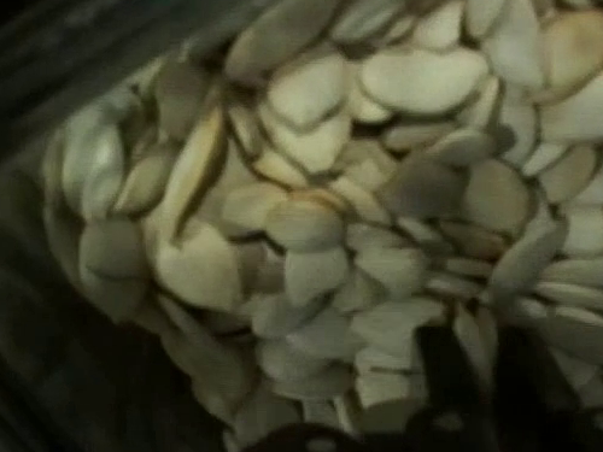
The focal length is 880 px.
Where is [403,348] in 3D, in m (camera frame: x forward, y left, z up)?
(0.164, -0.019, -0.023)

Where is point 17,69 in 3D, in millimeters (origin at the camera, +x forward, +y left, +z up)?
(103, 32, 18)

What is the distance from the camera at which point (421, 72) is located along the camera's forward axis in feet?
0.456

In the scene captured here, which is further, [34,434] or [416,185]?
[416,185]

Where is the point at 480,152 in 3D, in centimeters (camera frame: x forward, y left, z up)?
(14.8, -3.0, 1.2)

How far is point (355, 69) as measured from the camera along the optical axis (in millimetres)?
137

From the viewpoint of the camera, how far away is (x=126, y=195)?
5.43 inches

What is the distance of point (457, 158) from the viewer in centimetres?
14.7

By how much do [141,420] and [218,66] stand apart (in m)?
0.060

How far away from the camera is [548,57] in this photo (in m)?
0.141

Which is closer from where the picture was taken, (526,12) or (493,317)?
(526,12)

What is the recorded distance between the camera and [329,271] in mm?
150

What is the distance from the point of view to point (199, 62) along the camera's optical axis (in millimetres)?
131

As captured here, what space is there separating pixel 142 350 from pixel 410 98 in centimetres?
6.3

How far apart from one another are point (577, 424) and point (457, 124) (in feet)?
0.168

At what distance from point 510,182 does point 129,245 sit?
6.4cm

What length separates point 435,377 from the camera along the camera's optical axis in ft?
0.477

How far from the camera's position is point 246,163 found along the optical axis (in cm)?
13.9

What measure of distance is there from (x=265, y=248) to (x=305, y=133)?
21 millimetres

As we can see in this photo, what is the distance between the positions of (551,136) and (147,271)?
0.231 ft
